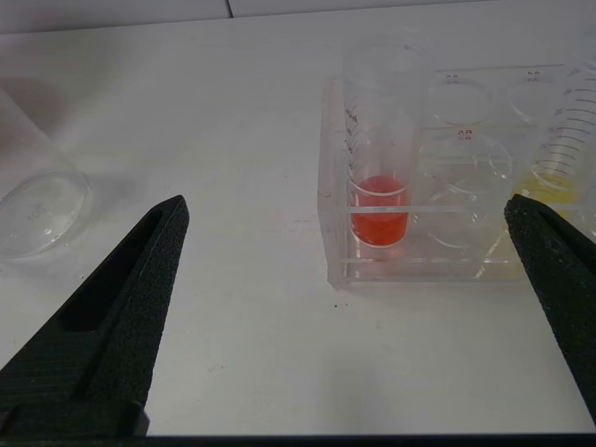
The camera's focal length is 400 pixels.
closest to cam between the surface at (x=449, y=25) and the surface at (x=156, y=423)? surface at (x=156, y=423)
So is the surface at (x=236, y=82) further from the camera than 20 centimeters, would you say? Yes
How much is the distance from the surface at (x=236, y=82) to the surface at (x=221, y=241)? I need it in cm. 14.4
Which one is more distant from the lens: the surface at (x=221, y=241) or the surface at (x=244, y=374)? surface at (x=221, y=241)
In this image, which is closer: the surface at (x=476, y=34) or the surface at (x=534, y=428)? surface at (x=534, y=428)
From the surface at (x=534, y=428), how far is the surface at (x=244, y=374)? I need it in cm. 13.9
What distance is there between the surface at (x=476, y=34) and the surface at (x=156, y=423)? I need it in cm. 34.9
